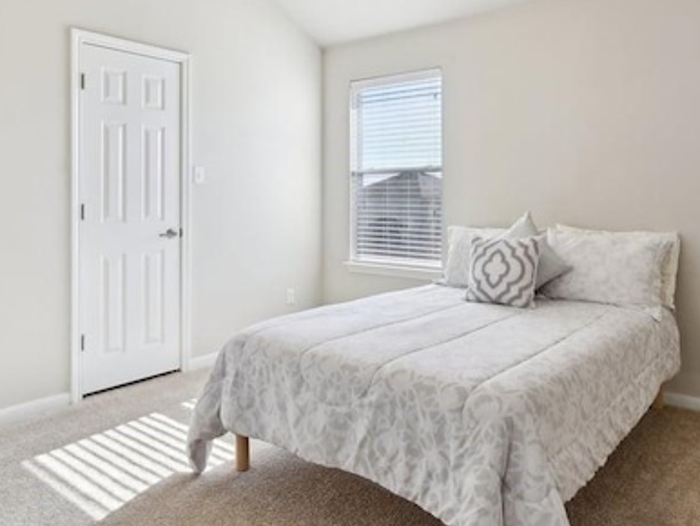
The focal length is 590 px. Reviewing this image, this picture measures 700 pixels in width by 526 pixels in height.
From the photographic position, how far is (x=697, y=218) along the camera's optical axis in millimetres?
3065

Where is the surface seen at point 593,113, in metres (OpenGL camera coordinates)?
(1.47, 0.90, -3.37)

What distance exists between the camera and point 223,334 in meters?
4.35

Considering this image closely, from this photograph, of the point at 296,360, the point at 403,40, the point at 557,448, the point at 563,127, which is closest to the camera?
the point at 557,448

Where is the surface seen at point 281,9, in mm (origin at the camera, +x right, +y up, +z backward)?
(-523, 1962, -4441)

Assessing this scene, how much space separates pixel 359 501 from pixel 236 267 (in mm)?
2328

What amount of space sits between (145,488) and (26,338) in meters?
1.33

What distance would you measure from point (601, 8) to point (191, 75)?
2641 mm

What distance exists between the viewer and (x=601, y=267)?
121 inches

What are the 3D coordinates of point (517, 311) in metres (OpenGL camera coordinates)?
(0.83, -0.23, -2.89)

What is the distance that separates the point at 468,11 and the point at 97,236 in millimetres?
2766

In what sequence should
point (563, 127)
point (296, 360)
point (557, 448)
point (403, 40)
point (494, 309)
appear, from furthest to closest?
1. point (403, 40)
2. point (563, 127)
3. point (494, 309)
4. point (296, 360)
5. point (557, 448)

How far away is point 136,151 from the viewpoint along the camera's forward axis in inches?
146

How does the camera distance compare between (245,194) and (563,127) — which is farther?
(245,194)

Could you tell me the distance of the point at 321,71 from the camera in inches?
190

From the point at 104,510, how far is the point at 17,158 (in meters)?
1.88

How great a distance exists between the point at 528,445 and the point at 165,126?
3.07m

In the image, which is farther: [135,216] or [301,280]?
[301,280]

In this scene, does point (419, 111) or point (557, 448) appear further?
point (419, 111)

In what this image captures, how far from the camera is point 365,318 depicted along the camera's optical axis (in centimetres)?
270

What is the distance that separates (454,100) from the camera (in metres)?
4.02

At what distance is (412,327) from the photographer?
2.55 m

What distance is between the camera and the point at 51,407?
3497 mm
